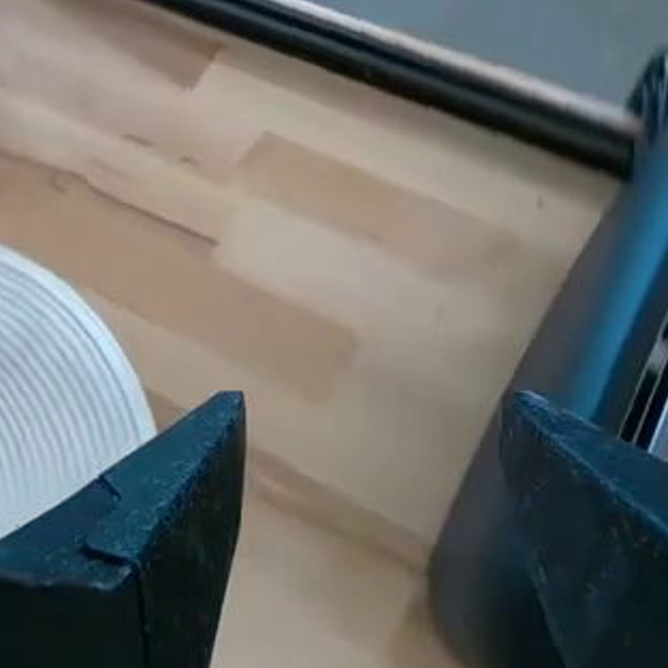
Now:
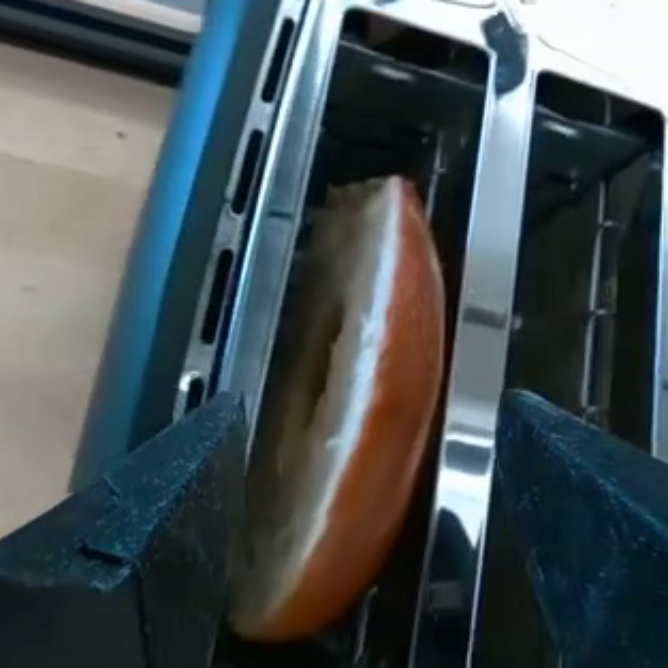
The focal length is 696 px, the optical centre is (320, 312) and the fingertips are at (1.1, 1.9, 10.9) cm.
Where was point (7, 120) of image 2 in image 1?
[455, 180]
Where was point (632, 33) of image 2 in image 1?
out of view
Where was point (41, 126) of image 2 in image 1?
[483, 190]
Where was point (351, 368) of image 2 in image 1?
out of view
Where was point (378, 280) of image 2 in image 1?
out of view
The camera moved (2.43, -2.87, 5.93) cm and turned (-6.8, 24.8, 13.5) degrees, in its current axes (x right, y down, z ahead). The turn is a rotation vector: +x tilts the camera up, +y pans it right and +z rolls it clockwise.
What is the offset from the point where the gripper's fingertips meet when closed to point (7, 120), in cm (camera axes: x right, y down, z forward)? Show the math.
Same point in image 1: (455, 180)
Lens distortion: small
Corrected for the turn = (455, 180) rotated by (6.8, -24.8, -13.5) degrees = (103, 95)
Disparity in x = 103 - 7 = 96 px
Pixels from centre = 103 - 320 = -217 px
Depth = (focal length * move right - pixels from centre * move ahead) / disparity = (696 * 2.43 - (-217) * 5.93) / 96 = (1691.28 - (-1286.81)) / 96 = 2978.09 / 96 = 31.0 cm
Right of the camera ≈ -14.1 cm
Down from the camera ≈ -8.6 cm
Offset = (right, down, depth) - fingertips = (-14.1, -8.6, 31.0) - (1.1, 1.9, 10.9) = (-15.2, -10.5, 20.1) cm
Is that point where the fingertips would close? no
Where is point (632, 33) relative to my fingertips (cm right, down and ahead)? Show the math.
Same point in image 1: out of view, so can't triangulate
Estimated depth ≈ 16.3 cm
Right of the camera = (x - centre x) * depth / focal length = (632 - 320) * 16.3 / 696 = 7.3 cm
Down from the camera = (y - centre y) * depth / focal length = (33 - 312) * 16.3 / 696 = -6.5 cm
Offset = (right, down, depth) - fingertips = (7.3, -6.5, 16.3) - (1.1, 1.9, 10.9) = (6.2, -8.4, 5.4) cm
Is that point where the fingertips would close? no
